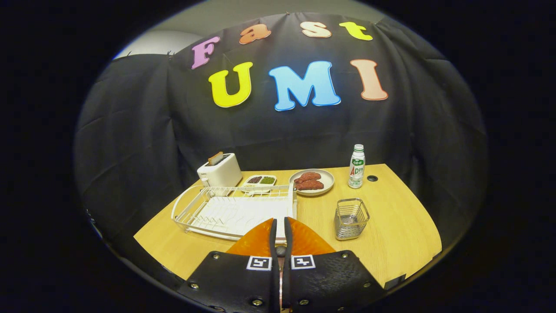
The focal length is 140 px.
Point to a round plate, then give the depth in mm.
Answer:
(328,179), 628 mm

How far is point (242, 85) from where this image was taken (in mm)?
698

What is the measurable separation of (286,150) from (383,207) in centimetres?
59.7

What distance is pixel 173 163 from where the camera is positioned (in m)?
0.898

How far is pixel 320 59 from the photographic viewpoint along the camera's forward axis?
21.90 inches

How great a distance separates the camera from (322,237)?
1.089 feet

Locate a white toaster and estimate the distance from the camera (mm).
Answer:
[220,172], 606 mm

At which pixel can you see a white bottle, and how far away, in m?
(357, 167), 0.494 m

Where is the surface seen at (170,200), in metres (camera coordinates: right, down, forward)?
(-0.906, 0.357, 0.861)

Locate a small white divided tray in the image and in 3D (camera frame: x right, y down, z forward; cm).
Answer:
[259,181], at (-11.5, 11.2, 70.7)

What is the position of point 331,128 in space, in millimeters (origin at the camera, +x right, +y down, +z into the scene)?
(261, -201, 705)

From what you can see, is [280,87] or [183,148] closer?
[280,87]

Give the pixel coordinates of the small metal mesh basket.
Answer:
[351, 218]

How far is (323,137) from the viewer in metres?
0.732

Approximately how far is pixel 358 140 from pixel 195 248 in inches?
35.99

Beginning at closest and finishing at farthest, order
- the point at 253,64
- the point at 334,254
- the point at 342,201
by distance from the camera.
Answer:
the point at 334,254
the point at 342,201
the point at 253,64

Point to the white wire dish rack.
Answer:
(233, 211)

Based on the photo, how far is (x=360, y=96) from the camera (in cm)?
59.3

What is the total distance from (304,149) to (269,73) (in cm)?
53.9

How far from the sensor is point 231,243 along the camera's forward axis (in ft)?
1.126

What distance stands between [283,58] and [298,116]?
415mm

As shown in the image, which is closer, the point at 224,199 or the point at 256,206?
the point at 256,206

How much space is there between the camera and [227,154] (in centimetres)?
74.1
